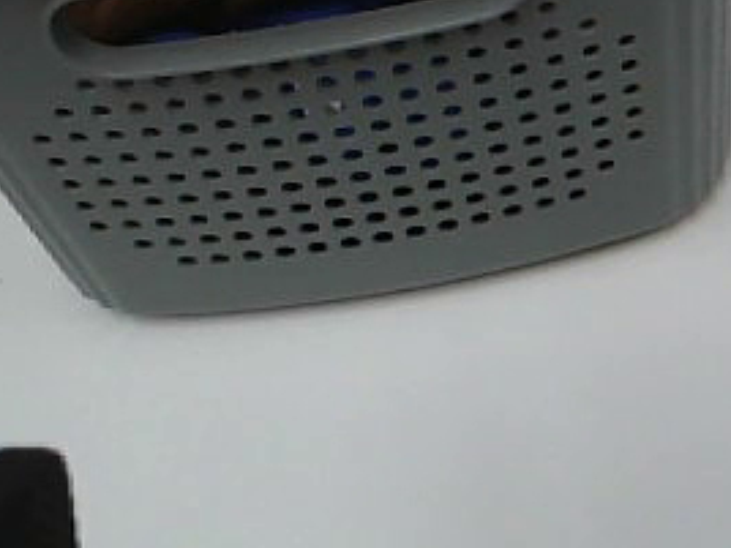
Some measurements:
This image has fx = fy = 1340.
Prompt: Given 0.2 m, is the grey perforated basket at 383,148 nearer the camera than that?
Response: No.

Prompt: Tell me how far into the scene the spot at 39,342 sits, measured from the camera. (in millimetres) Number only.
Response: 478

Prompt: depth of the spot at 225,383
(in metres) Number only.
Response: 0.450

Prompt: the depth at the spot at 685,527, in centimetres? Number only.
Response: 38.3

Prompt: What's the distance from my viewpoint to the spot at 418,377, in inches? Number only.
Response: 17.1

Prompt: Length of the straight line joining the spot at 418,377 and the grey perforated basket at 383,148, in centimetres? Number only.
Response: 8.4

